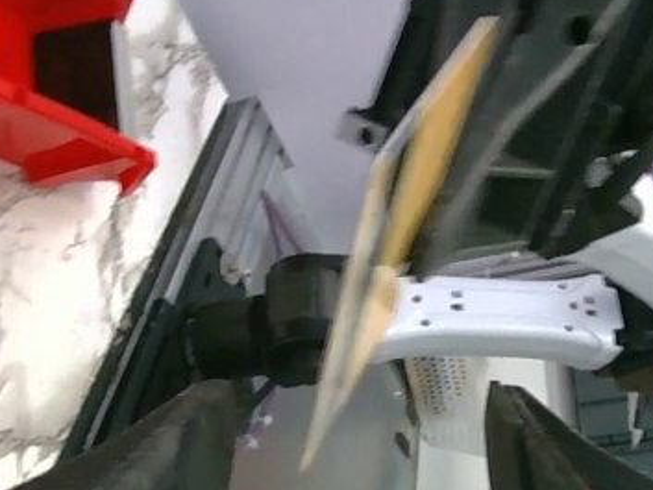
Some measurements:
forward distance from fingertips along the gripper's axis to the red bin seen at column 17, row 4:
33.5cm
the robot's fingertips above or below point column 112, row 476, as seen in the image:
Above
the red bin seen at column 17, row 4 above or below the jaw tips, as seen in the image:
Above
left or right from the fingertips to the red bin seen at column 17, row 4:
Left
